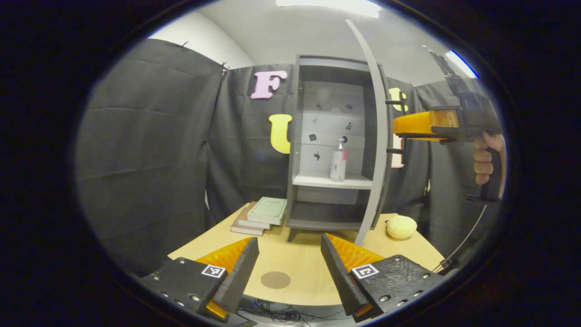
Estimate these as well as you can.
Along the camera's viewing axis, the point at <268, 136> is 103 cm out.
Along the camera's viewing axis, the point at <232, 200> is 108 cm out.
Along the camera's viewing axis, the point at <182, 163> is 82 cm out.
Along the camera's viewing axis, the point at <284, 73> is 101 cm out.
Along the camera's viewing axis, the point at <371, 226> is 49 cm out.
Along the camera's viewing axis, the point at <265, 183> is 106 cm out.
The estimated depth of the point at <260, 58> from the camera is 194 cm.
Measured in 3D, the distance from the point at <284, 73> to the point at <260, 58> is 173 cm.
